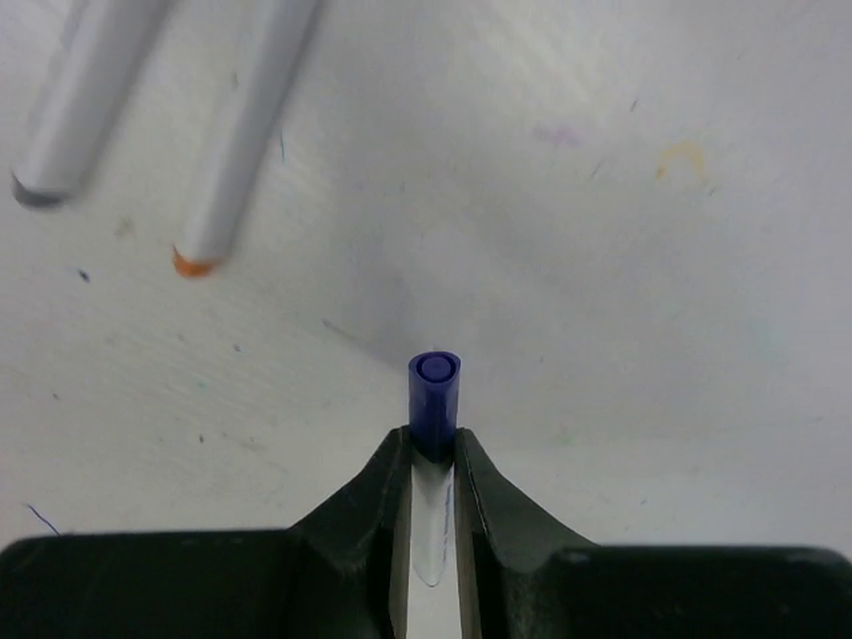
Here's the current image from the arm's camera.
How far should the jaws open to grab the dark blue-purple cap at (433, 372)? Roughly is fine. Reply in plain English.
roughly 1 centimetre

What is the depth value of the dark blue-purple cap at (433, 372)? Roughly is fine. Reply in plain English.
That's 12 centimetres.

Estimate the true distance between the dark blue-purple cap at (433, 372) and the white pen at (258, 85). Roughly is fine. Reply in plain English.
Estimated: 8 centimetres.

